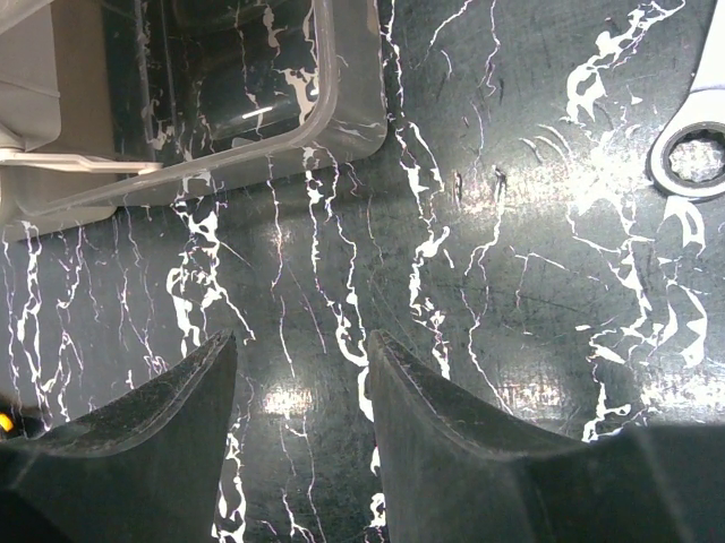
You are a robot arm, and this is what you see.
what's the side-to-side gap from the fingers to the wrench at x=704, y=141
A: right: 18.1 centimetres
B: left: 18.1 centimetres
A
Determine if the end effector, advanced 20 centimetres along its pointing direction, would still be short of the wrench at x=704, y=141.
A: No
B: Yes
A
